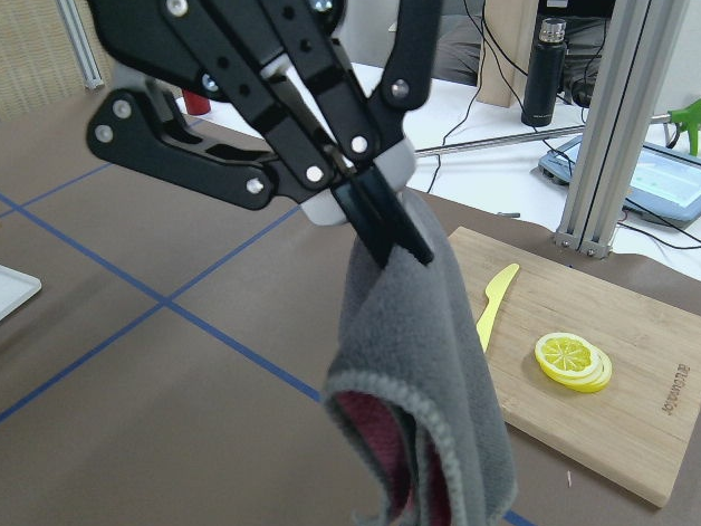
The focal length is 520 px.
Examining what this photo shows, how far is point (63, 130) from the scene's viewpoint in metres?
1.098

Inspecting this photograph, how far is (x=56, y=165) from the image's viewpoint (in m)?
0.972

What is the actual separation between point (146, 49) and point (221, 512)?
40.4cm

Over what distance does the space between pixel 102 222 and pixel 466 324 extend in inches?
29.60

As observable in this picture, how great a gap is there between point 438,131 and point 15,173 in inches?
36.33

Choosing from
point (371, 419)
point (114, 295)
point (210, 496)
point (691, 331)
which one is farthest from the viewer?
point (114, 295)

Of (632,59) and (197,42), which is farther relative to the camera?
(632,59)

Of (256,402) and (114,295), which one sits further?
(114,295)

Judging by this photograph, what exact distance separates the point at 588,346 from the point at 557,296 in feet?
0.320

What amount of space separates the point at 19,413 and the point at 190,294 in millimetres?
224

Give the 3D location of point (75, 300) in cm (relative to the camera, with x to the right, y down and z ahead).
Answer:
(-35.9, 5.0, 67.4)

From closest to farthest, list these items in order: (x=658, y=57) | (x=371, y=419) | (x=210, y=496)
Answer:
(x=371, y=419) < (x=210, y=496) < (x=658, y=57)

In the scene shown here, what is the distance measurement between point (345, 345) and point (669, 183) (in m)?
1.014

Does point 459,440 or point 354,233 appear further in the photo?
point 354,233

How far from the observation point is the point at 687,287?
0.623 m

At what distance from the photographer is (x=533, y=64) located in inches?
48.54

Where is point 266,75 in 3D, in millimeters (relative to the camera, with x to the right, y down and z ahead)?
(-28, -62, 170)

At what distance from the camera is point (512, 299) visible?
1.997ft

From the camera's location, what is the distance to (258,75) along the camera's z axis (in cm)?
16.9

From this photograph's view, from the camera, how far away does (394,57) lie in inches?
6.65

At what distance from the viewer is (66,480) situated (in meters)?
0.480

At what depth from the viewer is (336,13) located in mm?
166

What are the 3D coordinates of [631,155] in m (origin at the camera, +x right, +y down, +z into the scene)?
(0.322, -0.123, 0.591)
